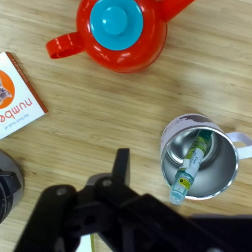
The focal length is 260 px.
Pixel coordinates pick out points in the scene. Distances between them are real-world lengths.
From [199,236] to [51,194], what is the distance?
62 mm

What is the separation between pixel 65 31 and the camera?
37.0 centimetres

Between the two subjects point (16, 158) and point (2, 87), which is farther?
point (16, 158)

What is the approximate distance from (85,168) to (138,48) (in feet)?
0.70

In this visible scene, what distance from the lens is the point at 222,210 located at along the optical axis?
393 millimetres

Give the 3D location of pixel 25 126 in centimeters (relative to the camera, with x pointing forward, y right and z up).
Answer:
(41.0, -15.1, -0.1)

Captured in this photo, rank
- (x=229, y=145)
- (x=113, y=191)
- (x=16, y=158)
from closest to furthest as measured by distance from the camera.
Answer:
(x=113, y=191) → (x=229, y=145) → (x=16, y=158)

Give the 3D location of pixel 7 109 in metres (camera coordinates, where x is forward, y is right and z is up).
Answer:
(0.394, -0.170, 0.024)

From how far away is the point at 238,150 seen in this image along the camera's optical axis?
28.4 cm

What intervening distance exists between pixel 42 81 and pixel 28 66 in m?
0.03

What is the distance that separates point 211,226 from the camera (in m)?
0.09

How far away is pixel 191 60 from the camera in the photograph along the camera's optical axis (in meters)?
0.35

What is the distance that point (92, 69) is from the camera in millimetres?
377

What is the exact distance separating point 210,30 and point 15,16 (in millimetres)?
270

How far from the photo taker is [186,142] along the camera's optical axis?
0.38m

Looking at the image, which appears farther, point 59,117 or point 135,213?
point 59,117

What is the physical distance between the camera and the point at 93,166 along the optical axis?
16.17 inches

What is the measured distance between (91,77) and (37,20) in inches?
4.16

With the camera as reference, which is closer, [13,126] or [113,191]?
[113,191]

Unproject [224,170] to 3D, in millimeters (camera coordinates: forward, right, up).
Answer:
(305, 122, -55)

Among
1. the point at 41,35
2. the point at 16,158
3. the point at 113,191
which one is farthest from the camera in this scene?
the point at 16,158

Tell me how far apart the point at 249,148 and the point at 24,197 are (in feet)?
1.17

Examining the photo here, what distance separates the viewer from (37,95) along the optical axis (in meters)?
0.40
